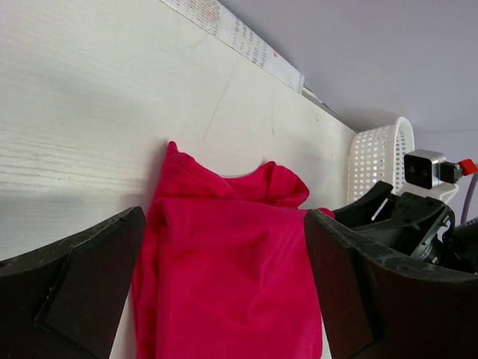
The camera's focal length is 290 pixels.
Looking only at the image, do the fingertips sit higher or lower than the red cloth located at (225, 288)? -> higher
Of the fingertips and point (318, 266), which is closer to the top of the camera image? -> the fingertips
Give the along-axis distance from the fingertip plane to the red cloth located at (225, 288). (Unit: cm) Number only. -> 0.6
